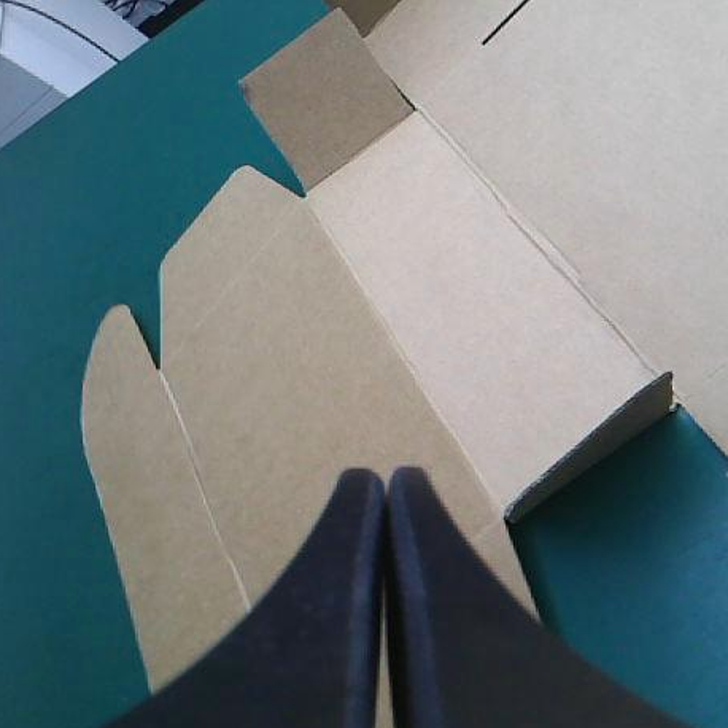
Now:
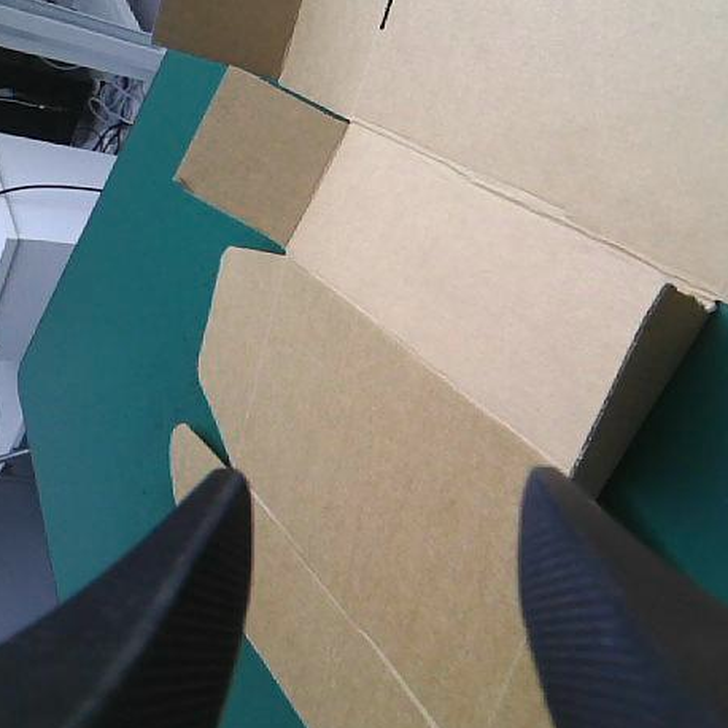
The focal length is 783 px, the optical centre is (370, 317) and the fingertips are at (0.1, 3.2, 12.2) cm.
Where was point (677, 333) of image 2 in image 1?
[641, 420]
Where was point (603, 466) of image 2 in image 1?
[533, 500]
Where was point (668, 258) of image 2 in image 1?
[651, 352]
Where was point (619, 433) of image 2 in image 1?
[556, 483]
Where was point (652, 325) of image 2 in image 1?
[633, 407]
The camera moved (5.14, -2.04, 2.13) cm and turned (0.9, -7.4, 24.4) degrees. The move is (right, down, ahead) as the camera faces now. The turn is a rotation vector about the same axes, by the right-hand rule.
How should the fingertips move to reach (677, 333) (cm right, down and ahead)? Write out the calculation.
Same point in image 1: (641, 420)
Lens distortion: small
With the camera's turn undone = (641, 420) rotated by (-0.9, 7.4, -24.4) degrees = (780, 288)
Parallax in x = 780 - 677 = 103 px
Pixels from centre = 780 - 370 = 410 px
Depth = (focal length * move right - pixels from centre * move ahead) / parallax = (783 * 5.14 - 410 * 2.13) / 103 = (4024.62 - 873.3) / 103 = 3151.32 / 103 = 30.6 cm
Right of the camera = (x - centre x) * depth / focal length = (677 - 370) * 30.6 / 783 = 12.0 cm
Down from the camera = (y - centre y) * depth / focal length = (333 - 317) * 30.6 / 783 = 0.6 cm
Offset = (right, down, depth) - fingertips = (12.0, 0.6, 30.6) - (0.1, 3.2, 12.2) = (11.9, -2.6, 18.4) cm
Between the fingers? no
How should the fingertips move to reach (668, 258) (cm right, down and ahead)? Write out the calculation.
Same point in image 1: (651, 352)
Lens distortion: small
With the camera's turn undone = (651, 352) rotated by (-0.9, 7.4, -24.4) degrees = (759, 218)
Parallax in x = 759 - 668 = 91 px
Pixels from centre = 759 - 370 = 389 px
Depth = (focal length * move right - pixels from centre * move ahead) / parallax = (783 * 5.14 - 389 * 2.13) / 91 = (4024.62 - 828.57) / 91 = 3196.05 / 91 = 35.1 cm
Right of the camera = (x - centre x) * depth / focal length = (668 - 370) * 35.1 / 783 = 13.4 cm
Down from the camera = (y - centre y) * depth / focal length = (258 - 317) * 35.1 / 783 = -2.6 cm
Offset = (right, down, depth) - fingertips = (13.4, -2.6, 35.1) - (0.1, 3.2, 12.2) = (13.3, -5.8, 22.9) cm
Between the fingers? no
